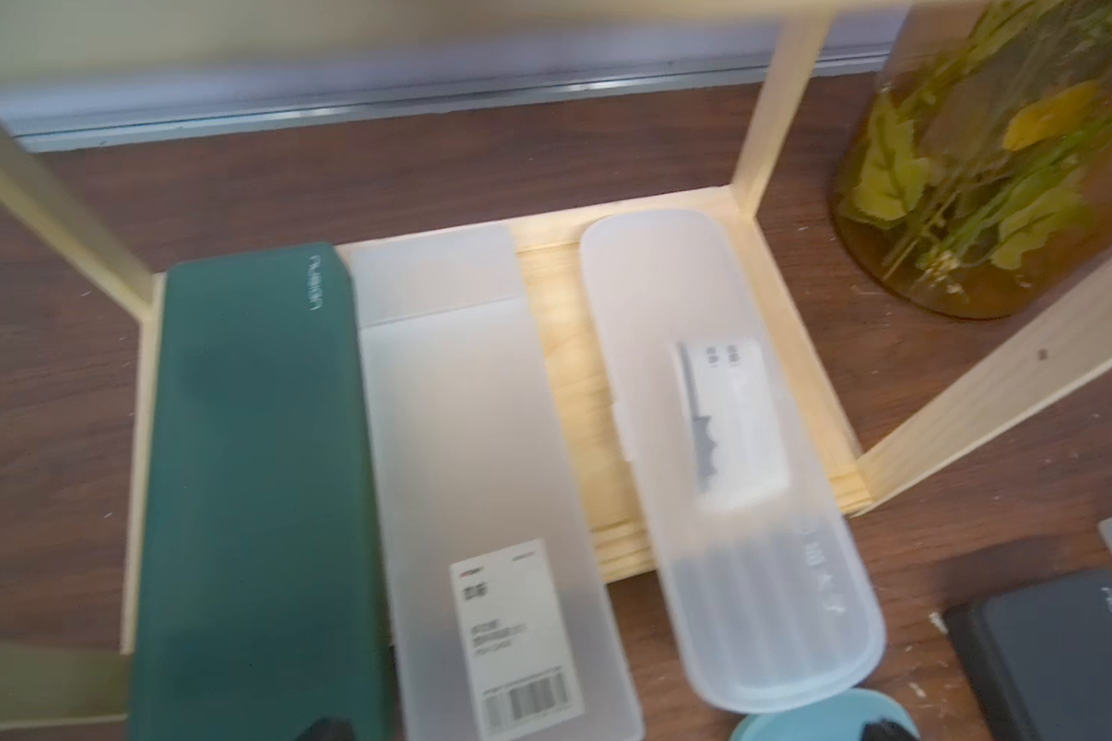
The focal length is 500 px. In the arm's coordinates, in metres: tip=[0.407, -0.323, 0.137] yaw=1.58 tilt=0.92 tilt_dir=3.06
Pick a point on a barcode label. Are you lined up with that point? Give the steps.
Barcode label: at (527, 696)
Going straight down, the gripper lands at: (583, 709)
Gap right in the image ≈ -0.018 m
Gap up in the image ≈ 0.003 m
Image right, in the arm's axes = (cos(yaw), sin(yaw)) = (cos(1.58), sin(1.58)) = (-0.009, 1.000)
Image up, in the arm's axes = (-sin(yaw), cos(yaw)) = (-1.000, -0.009)
Move = gap right × image right + gap up × image up = -0.018 × (-0.009, 1.000) + 0.003 × (-1.000, -0.009) = (-0.003, -0.018) m
Target = tip + move = (0.407, -0.323) + (-0.003, -0.018) = (0.404, -0.341) m
Distance to move = √((-0.003)² + (-0.018)²) = 0.018 m
Lined up (within 0.02 m)? 0.018 < 0.02, so yes
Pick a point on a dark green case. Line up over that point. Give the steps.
Dark green case: at (264, 646)
Going straight down, the gripper lands at: (583, 709)
Gap right in the image ≈ -0.103 m
Gap up in the image ≈ 0.017 m
Image right, in the arm's axes = (cos(yaw), sin(yaw)) = (cos(1.58), sin(1.58)) = (-0.009, 1.000)
Image up, in the arm's axes = (-sin(yaw), cos(yaw)) = (-1.000, -0.009)
Move = gap right × image right + gap up × image up = -0.103 × (-0.009, 1.000) + 0.017 × (-1.000, -0.009) = (-0.016, -0.103) m
Target = tip + move = (0.407, -0.323) + (-0.016, -0.103) = (0.391, -0.426) m
Distance to move = √((-0.016)² + (-0.103)²) = 0.104 m
Already lined up (within 0.02 m)? 0.104 ≥ 0.02, so no
